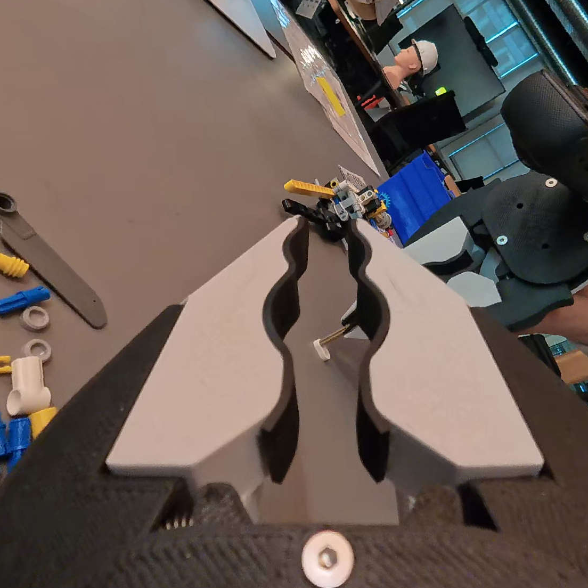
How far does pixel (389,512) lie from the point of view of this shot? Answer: About 27.9 centimetres.
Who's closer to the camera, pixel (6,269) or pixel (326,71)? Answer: Pixel (6,269).
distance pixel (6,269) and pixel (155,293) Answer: About 6.1 centimetres.
